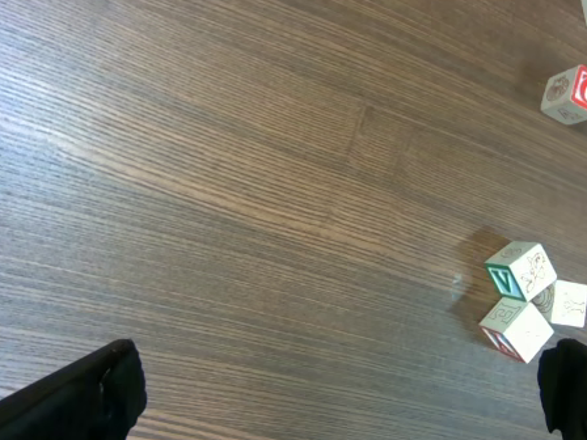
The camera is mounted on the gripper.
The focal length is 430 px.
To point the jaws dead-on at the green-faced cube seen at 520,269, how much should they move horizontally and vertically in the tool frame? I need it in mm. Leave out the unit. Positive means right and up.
+116, -87
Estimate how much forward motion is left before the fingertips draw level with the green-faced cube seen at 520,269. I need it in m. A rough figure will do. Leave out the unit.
0.17
